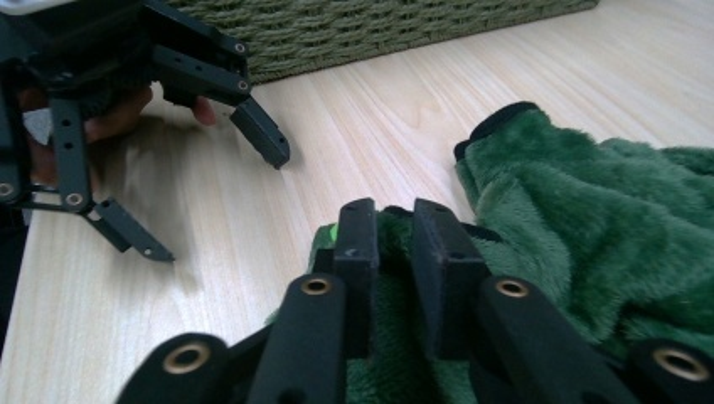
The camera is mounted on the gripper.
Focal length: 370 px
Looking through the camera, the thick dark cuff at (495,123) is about 187 millimetres away.
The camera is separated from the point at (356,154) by 230 millimetres.
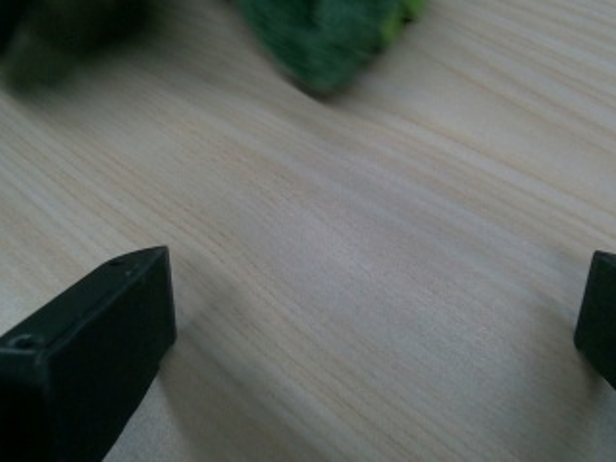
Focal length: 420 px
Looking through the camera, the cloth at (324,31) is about 118 millimetres away.
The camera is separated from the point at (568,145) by 118 millimetres.
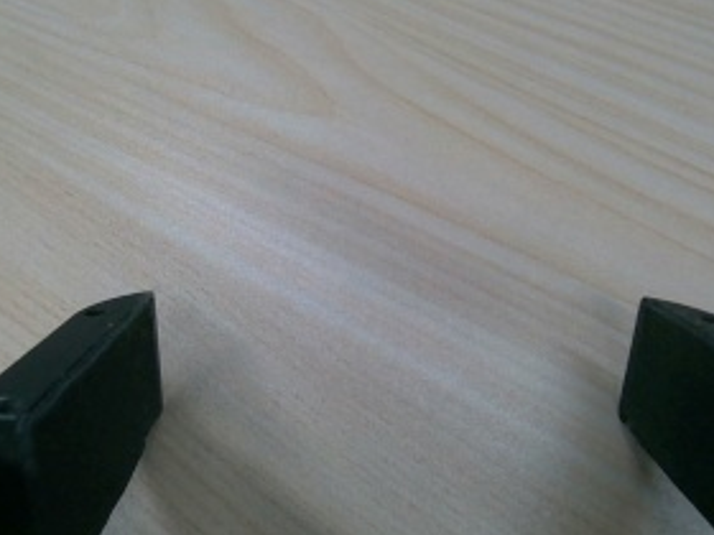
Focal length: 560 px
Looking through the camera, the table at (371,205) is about 123 millimetres away.
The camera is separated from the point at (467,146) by 133 millimetres.
